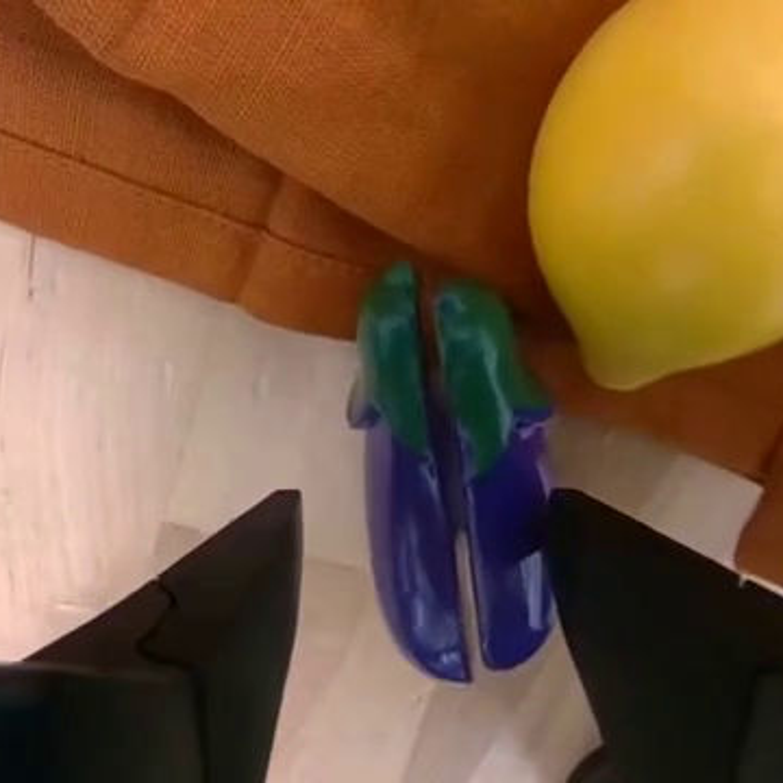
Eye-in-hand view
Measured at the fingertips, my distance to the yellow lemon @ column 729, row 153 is 6 centimeters.
